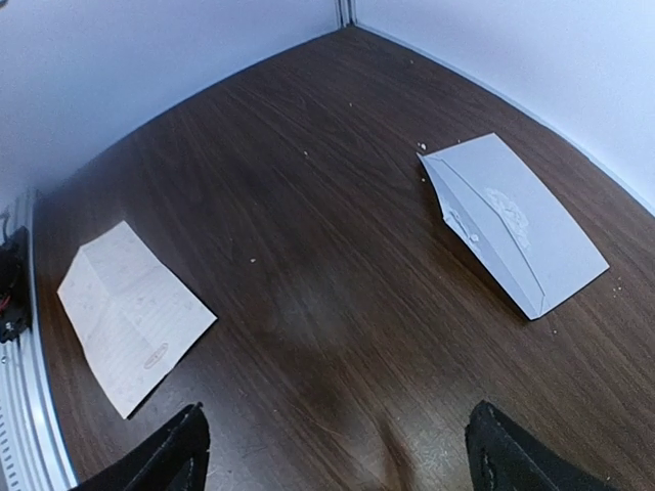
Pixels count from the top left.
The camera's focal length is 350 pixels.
Which is farther away in this picture, the spot at (342, 112) or the spot at (479, 220)? Reply in plain English. -> The spot at (342, 112) is more distant.
Find the distance between the spot at (149, 422) and the camera. A rough figure will do. Reply in plain English. -> 0.26m.
Find the distance between the spot at (521, 16) and the camera. A rough figure will do. Reply in plain English. -> Approximately 0.35m.
Please tell me the depth of the spot at (533, 173) as seen from the camera. A rough figure will do. Reply in plain English. -> Looks like 0.36m.
How far from the camera would you say the spot at (591, 453) is? A rough figure will do. Reply in plain English. -> The spot at (591, 453) sits about 0.20m away.
For this image, determine the depth of the spot at (325, 309). A rough figure will do. Reply in plain English. -> 0.30m, roughly.
Estimate the true distance between the spot at (479, 220) and the spot at (521, 16). A rough figure will do. Reply in plain English. -> Best guess: 0.30m.
How far is it from the spot at (342, 112) over to the spot at (325, 309)? A rough figure will do. Reply in plain English. -> Around 0.28m, point to point.
